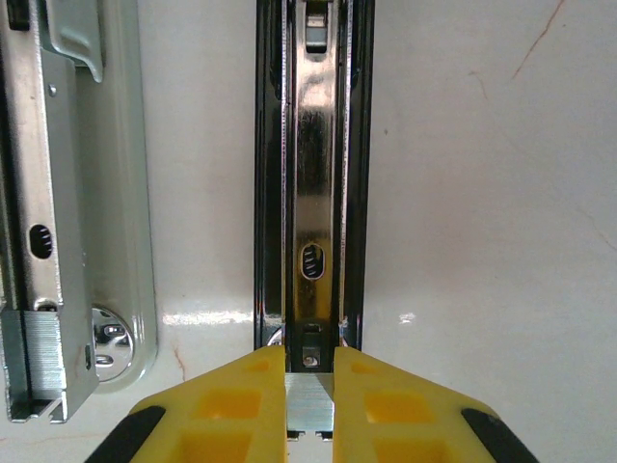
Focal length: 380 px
**vertical offset of the stapler seen at (310,193) from the tool axis in the end effector's frame?
[A] 38 mm up
[B] 38 mm down**
A

**What depth would a depth sensor at the camera report for the stapler seen at (310,193)?
[A] 202 mm
[B] 94 mm**
B

